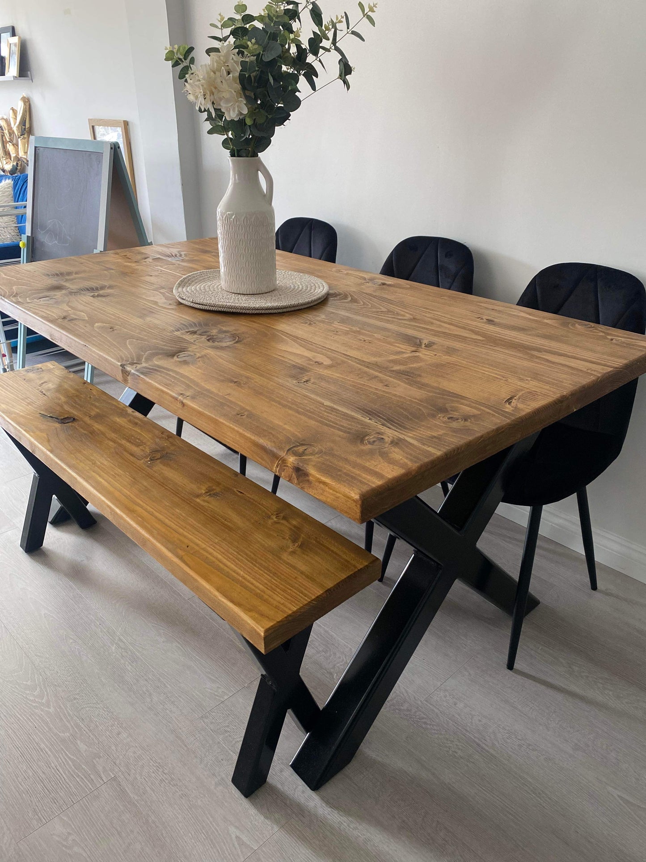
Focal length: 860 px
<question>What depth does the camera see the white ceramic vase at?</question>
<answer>2.06 metres</answer>
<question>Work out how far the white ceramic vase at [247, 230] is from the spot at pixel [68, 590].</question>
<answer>1.08 metres</answer>
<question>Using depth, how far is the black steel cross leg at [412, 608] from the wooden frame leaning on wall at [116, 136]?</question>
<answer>3.22 metres</answer>
